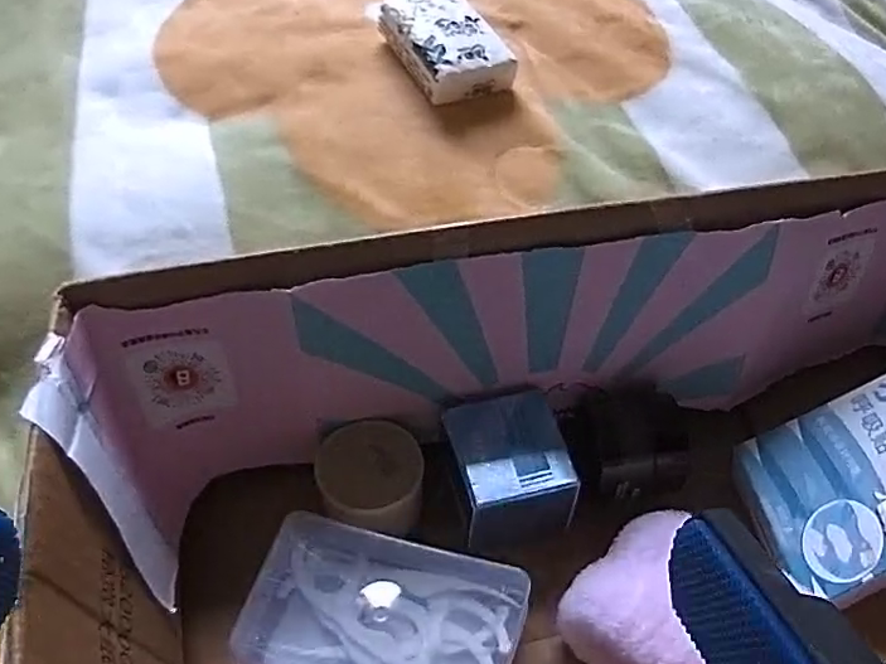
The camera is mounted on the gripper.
### Toward which side of the frame must the patterned white packet be moved to get to the black jar? Say left or right.
Right

### Which 3D move takes the white-blue box at pixel column 863, row 490 to the blue carton at pixel column 508, row 483, stated as camera left/right, up/down and forward/back distances?
12.1 cm left; 0.7 cm up; 2.1 cm forward

### Looking through the camera, how would the blue carton at pixel column 508, row 483 have to move, left/right, up/down and forward/back, to end up at the tan cylinder at pixel column 368, row 471?
4.3 cm left; 0.1 cm up; 1.4 cm forward

